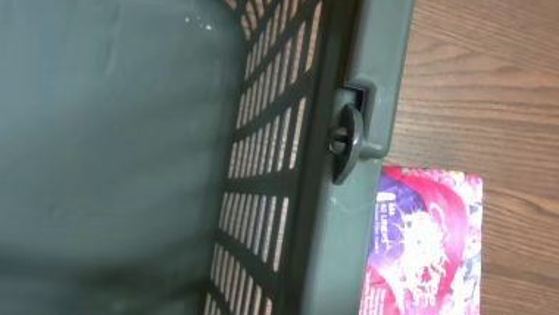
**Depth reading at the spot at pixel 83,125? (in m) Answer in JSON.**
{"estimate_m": 0.372}

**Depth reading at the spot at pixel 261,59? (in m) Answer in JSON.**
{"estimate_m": 0.296}

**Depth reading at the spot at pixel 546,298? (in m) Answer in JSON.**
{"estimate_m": 0.430}

